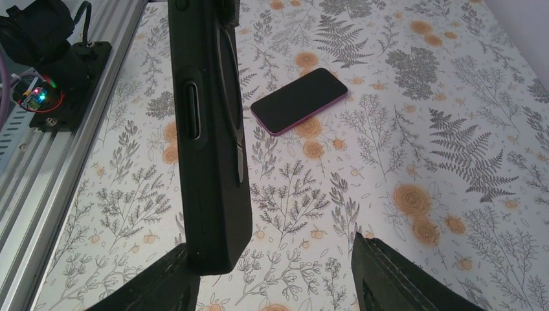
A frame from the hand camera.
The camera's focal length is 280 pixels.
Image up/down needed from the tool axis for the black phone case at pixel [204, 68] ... Up.
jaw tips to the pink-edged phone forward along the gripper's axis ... 35 cm.
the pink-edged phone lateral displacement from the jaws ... Right 1 cm.
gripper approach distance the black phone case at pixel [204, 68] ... 2 cm.
